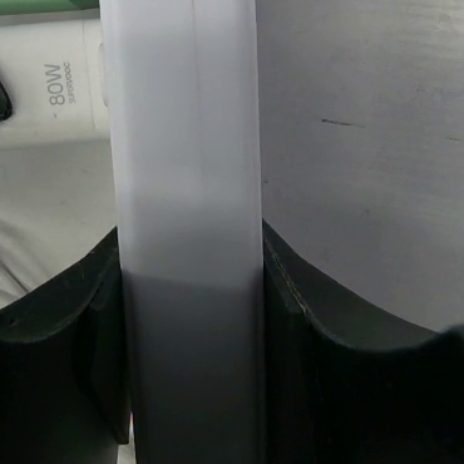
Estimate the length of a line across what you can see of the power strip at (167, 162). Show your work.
Physical size ≈ 2.9 cm
Edge pixels: (113, 165), (259, 159)
Size in pixels = √((259 - 113)² + (165 - 159)²) = 146 px
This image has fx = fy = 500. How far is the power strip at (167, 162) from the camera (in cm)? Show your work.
Distance = focal length · physical size / size in pixels = 500 · 2.9 / 146 = 9.9 cm
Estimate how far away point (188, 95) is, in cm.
9.6
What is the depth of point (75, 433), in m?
0.070
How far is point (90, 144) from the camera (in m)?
0.209
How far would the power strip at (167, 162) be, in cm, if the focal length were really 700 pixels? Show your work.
Distance = focal length · physical size / size in pixels = 700 · 2.9 / 146 = 13.9 cm
